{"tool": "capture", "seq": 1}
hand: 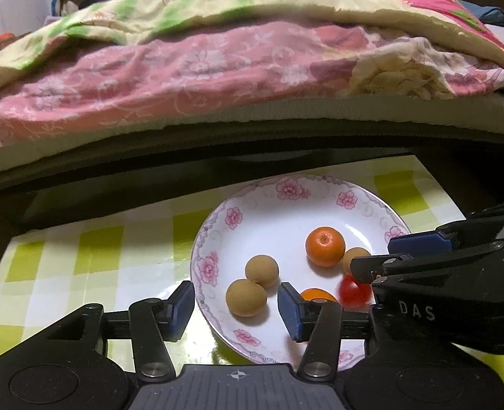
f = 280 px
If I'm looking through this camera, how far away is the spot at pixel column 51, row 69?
21.0 centimetres.
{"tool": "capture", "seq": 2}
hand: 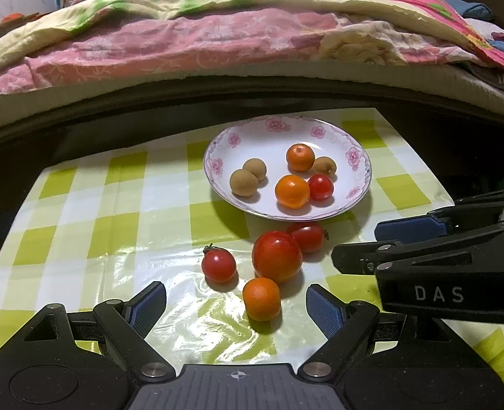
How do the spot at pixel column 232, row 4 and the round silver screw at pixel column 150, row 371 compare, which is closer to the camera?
The round silver screw at pixel column 150, row 371.
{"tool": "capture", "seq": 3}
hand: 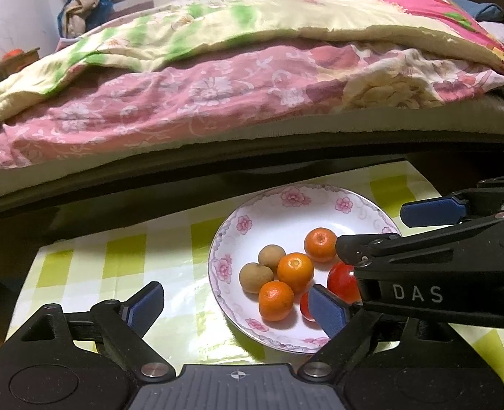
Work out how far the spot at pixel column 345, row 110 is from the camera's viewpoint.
26.7 centimetres.
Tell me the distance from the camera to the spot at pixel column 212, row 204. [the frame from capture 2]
28.8 centimetres.
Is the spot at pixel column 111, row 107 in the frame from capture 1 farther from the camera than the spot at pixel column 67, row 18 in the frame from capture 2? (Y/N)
N.
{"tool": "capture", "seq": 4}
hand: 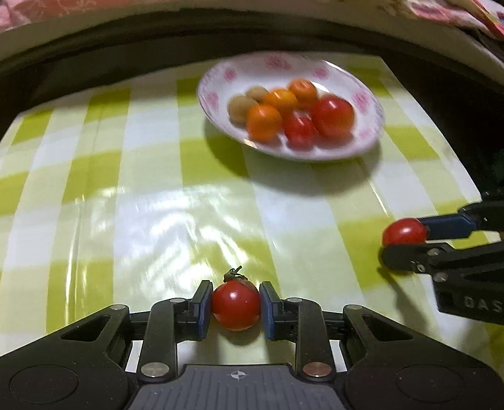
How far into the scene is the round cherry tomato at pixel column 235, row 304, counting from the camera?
13.1 centimetres.
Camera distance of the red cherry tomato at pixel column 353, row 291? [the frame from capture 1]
17.9 centimetres.
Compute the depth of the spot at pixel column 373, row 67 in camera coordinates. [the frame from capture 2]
32.8 centimetres.
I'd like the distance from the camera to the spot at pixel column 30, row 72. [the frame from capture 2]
26.4 centimetres.
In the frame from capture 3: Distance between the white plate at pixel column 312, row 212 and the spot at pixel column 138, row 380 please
26.0 centimetres.
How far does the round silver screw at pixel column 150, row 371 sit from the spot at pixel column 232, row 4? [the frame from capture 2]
40.4 centimetres.
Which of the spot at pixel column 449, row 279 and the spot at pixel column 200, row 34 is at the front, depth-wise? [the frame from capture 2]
The spot at pixel column 449, row 279.
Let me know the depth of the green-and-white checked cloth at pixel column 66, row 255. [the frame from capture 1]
24.3 centimetres.
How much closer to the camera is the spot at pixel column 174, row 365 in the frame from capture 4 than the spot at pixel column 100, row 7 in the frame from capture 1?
20.1 centimetres.
